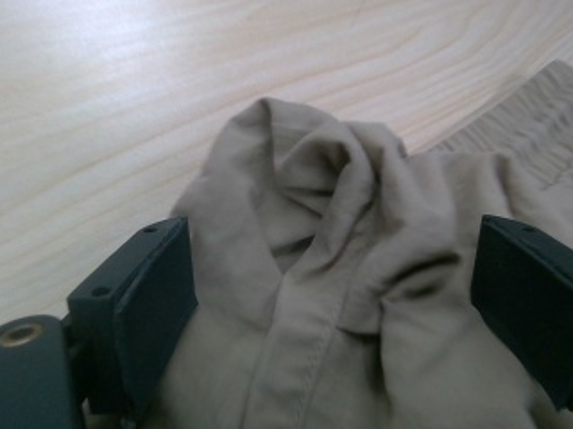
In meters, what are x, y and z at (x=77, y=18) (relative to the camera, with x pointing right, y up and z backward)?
(-0.104, 0.098, -0.195)

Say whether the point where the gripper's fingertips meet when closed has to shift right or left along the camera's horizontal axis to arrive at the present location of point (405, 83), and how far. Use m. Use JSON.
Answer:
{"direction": "right", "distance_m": 0.059}

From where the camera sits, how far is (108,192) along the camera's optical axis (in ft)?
0.489

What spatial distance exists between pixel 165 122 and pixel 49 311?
0.295 feet

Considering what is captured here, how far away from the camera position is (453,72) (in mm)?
248

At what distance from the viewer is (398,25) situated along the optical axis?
0.262 meters

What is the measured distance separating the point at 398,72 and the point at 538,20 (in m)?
0.186

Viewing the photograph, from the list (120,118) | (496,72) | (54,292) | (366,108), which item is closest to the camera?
(54,292)

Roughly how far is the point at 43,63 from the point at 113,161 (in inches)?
2.50

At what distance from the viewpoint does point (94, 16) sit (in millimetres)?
198

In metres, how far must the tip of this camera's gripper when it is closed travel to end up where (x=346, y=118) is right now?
0.107

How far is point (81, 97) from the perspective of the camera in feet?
0.556

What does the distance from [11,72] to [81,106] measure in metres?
0.034

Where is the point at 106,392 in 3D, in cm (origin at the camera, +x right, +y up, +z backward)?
(-2.9, -2.9, -6.3)

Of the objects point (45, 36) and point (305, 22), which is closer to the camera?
point (45, 36)

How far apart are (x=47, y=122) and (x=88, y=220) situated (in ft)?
0.166

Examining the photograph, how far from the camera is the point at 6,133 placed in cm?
15.2

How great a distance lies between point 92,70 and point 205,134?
0.061 metres

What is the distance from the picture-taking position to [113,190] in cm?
15.0

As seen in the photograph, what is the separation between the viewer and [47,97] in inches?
6.53

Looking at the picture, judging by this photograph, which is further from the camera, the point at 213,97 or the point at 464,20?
the point at 464,20

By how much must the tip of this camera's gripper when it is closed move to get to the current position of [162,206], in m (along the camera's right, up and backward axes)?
(-0.060, 0.011, -0.038)

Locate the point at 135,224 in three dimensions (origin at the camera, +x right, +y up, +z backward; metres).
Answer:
(-0.056, -0.004, -0.145)

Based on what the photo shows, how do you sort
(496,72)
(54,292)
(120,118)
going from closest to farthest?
(54,292), (120,118), (496,72)

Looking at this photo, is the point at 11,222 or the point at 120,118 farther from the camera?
the point at 120,118

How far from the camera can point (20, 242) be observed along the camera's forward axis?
13.2cm
